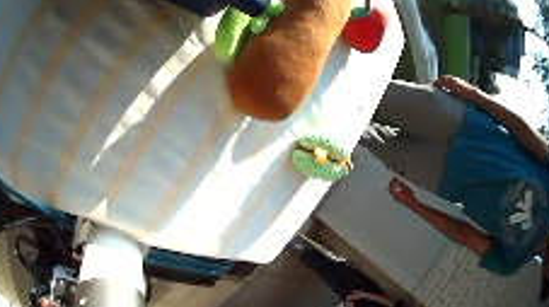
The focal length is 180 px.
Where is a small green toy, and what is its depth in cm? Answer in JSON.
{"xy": [315, 158], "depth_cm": 26.1}
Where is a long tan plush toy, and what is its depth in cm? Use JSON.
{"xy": [276, 68], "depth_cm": 14.2}
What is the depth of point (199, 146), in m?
0.211
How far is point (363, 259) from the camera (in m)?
1.275
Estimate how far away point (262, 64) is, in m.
0.143
